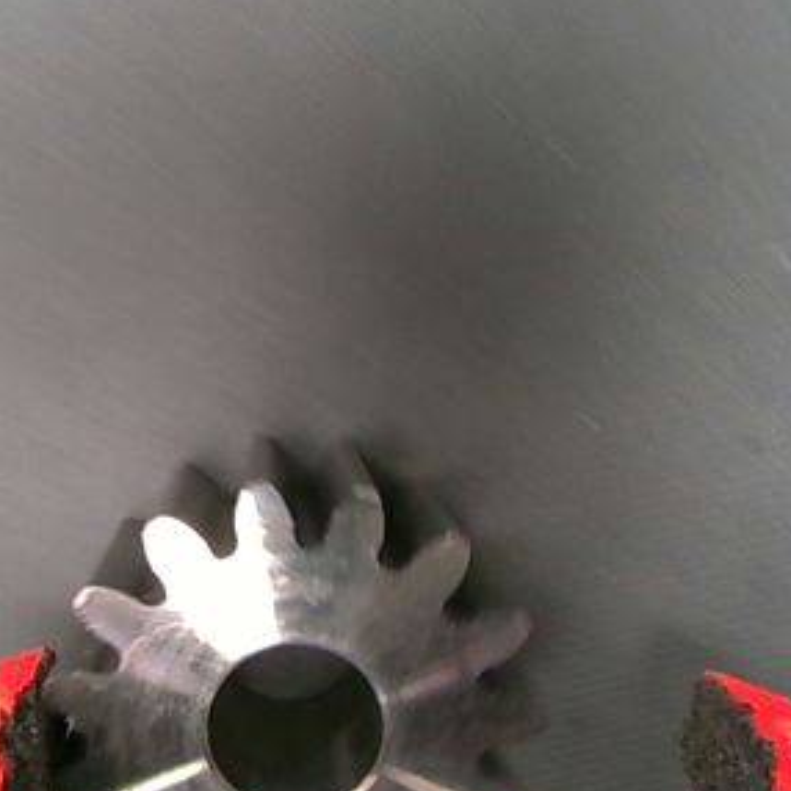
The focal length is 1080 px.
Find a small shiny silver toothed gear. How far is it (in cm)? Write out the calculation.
Position in the image: (302, 717)
Endpoints: (123, 765), (505, 663)
Apparent size = √((505 − 123)² + (765 − 663)²) = 395 px
Actual size ≈ 3.9 cm
Depth = focal length × actual size ÷ apparent size = 1080 × 3.9 ÷ 395 = 10.7 cm
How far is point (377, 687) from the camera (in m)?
0.10
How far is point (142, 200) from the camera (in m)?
0.10
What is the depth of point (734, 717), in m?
0.09
